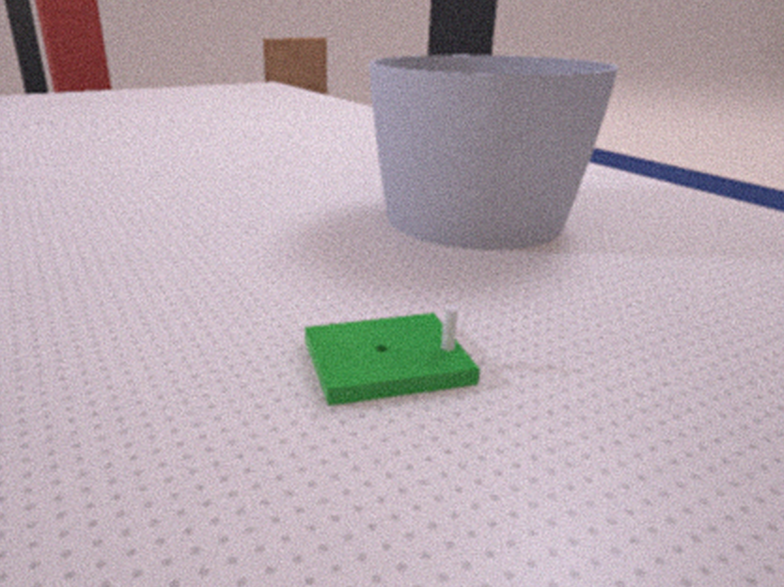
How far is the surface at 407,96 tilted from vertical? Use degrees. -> 5°
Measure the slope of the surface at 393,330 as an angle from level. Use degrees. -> 0°
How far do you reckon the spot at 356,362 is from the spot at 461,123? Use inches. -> 9.4 in
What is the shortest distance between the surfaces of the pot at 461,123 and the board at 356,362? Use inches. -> 6.0 in
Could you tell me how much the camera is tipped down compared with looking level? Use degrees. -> 25°
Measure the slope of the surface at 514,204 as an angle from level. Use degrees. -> 80°
